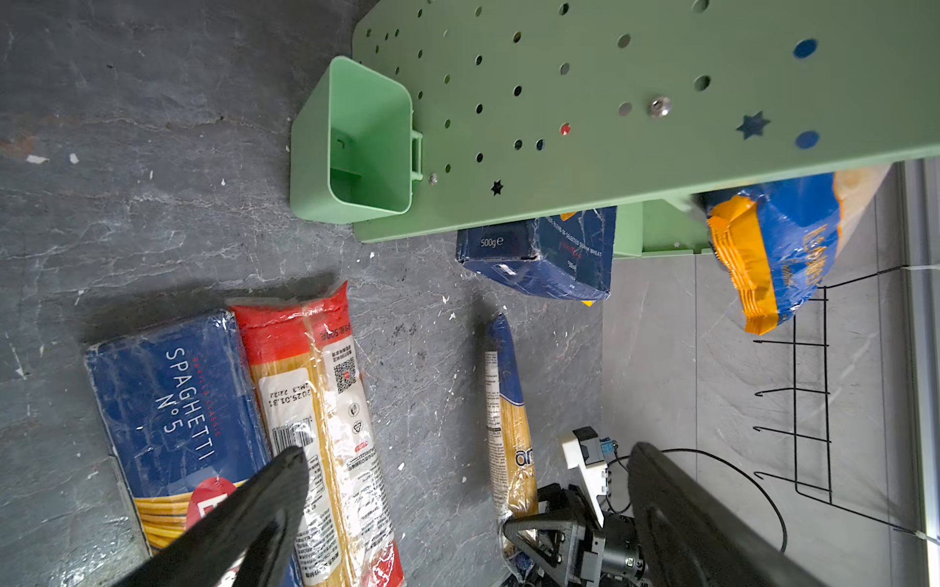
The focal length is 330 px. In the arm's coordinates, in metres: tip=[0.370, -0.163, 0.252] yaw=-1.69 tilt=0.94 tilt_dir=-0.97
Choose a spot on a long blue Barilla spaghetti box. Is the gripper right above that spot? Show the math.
Long blue Barilla spaghetti box: at (550, 255)
Going straight down, the gripper lands at: (253, 372)
Offset right in the picture ~ 0.126 m
Offset up in the picture ~ 0.077 m
Picture right, in the arm's axes = (cos(yaw), sin(yaw)) = (cos(-1.69), sin(-1.69)) = (-0.119, -0.993)
Picture up, in the arm's axes = (-sin(yaw), cos(yaw)) = (0.993, -0.119)
Move = offset right * picture right + offset up * picture up = 0.126 * (-0.119, -0.993) + 0.077 * (0.993, -0.119) = (0.061, -0.134) m
Goal = tip + move = (0.370, -0.163) + (0.061, -0.134) = (0.431, -0.297) m
Length of the move = sqrt(0.061**2 + (-0.134)**2) = 0.147 m
Lined up (within 0.02 m)? 0.147 >= 0.02, so no
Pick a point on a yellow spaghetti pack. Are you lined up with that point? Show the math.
Yellow spaghetti pack: at (507, 420)
Going straight down, the gripper lands at: (253, 372)
Offset right in the picture ~ 0.257 m
Offset up in the picture ~ -0.080 m
Picture right, in the arm's axes = (cos(yaw), sin(yaw)) = (cos(-1.69), sin(-1.69)) = (-0.119, -0.993)
Picture up, in the arm's axes = (-sin(yaw), cos(yaw)) = (0.993, -0.119)
Move = offset right * picture right + offset up * picture up = 0.257 * (-0.119, -0.993) + (-0.080) * (0.993, -0.119) = (-0.110, -0.246) m
Goal = tip + move = (0.370, -0.163) + (-0.110, -0.246) = (0.260, -0.409) m
Length of the move = sqrt((-0.110)**2 + (-0.246)**2) = 0.269 m
Lined up (within 0.02 m)? 0.269 >= 0.02, so no
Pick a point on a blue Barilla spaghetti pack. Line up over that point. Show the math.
Blue Barilla spaghetti pack: at (171, 382)
Going straight down, the gripper lands at: (253, 372)
Offset right in the picture ~ -0.047 m
Offset up in the picture ~ 0.001 m
Picture right, in the arm's axes = (cos(yaw), sin(yaw)) = (cos(-1.69), sin(-1.69)) = (-0.119, -0.993)
Picture up, in the arm's axes = (-sin(yaw), cos(yaw)) = (0.993, -0.119)
Move = offset right * picture right + offset up * picture up = -0.047 * (-0.119, -0.993) + 0.001 * (0.993, -0.119) = (0.007, 0.047) m
Goal = tip + move = (0.370, -0.163) + (0.007, 0.047) = (0.377, -0.116) m
Length of the move = sqrt(0.007**2 + 0.047**2) = 0.048 m
Lined up to begin with (within 0.02 m)? 0.048 >= 0.02, so no
